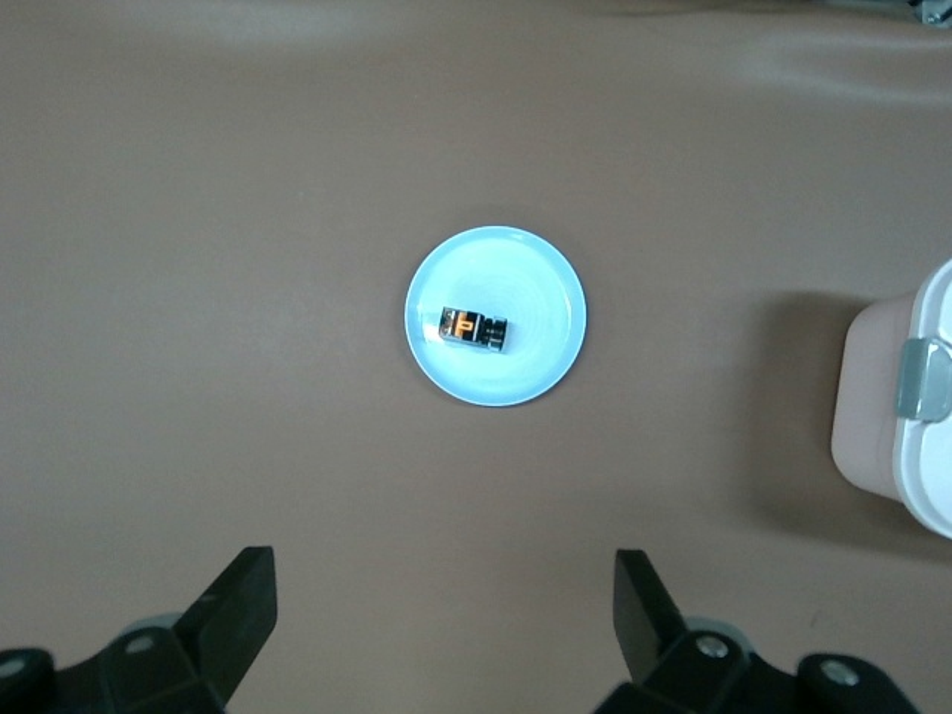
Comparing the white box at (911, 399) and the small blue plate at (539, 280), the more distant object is the small blue plate.
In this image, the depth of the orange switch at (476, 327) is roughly 22.4 in.
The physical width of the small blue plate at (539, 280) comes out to 7.4 in.
